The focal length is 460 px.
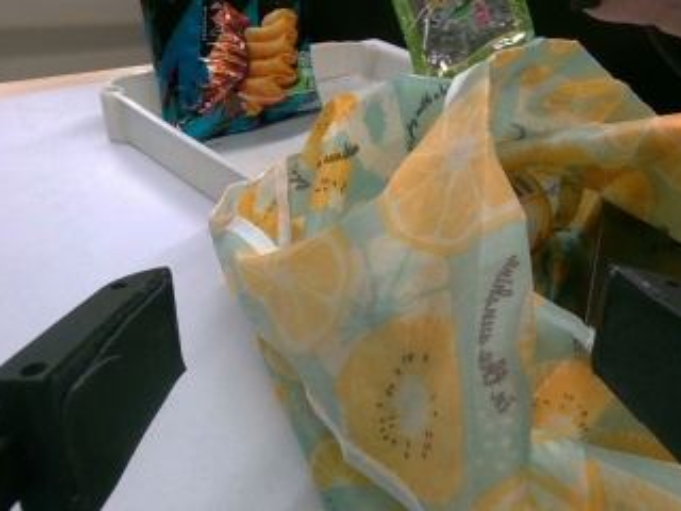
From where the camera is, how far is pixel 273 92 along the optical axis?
0.353 m

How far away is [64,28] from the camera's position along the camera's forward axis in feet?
4.384

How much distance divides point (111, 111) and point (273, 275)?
24.6 cm

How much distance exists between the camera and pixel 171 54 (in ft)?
1.041

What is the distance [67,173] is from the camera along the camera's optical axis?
0.296 metres

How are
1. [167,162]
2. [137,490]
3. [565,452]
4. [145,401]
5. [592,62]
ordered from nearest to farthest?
[145,401] → [565,452] → [137,490] → [592,62] → [167,162]

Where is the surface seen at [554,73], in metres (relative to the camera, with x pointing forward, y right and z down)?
(0.219, 0.102, -0.087)

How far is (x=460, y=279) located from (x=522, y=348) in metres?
0.022

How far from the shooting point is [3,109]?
0.349 meters

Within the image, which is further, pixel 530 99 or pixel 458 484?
pixel 530 99

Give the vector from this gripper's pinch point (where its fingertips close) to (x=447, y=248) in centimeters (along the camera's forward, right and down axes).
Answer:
(0.6, 1.8, -0.9)

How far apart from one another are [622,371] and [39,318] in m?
0.224

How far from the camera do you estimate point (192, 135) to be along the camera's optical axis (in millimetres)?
331

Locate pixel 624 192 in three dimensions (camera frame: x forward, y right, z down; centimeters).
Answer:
(23.8, 14.7, -3.3)

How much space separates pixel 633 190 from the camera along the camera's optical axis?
0.233 m

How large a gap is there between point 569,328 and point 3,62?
1620mm

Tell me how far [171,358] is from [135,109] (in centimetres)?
26.6

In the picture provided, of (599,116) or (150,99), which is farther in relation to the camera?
(150,99)

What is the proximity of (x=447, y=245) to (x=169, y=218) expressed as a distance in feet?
0.671

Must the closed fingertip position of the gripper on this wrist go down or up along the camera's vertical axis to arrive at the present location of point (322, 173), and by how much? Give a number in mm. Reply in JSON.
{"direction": "up", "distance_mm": 38}

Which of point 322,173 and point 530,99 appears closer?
point 322,173

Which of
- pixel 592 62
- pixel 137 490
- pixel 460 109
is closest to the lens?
pixel 460 109

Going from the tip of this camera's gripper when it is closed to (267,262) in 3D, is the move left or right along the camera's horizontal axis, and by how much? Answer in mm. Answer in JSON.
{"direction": "left", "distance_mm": 33}

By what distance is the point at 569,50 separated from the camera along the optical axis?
21.0 centimetres

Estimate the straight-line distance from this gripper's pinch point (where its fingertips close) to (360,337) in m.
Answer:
0.024

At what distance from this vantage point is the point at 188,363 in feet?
0.659

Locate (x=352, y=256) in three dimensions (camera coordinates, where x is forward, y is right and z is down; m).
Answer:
(0.133, 0.003, 0.000)
